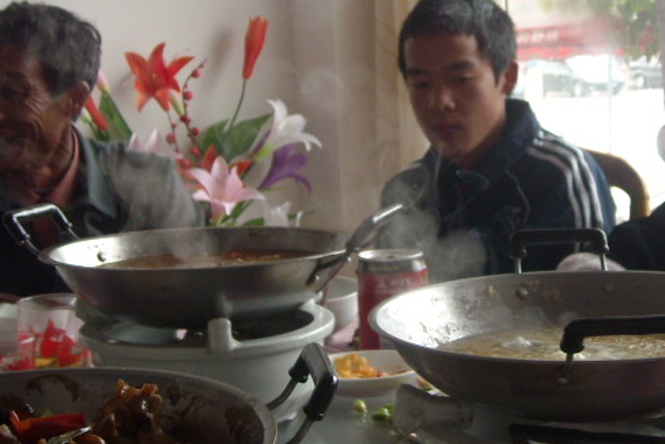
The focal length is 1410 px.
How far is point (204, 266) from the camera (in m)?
1.13
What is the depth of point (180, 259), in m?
1.13
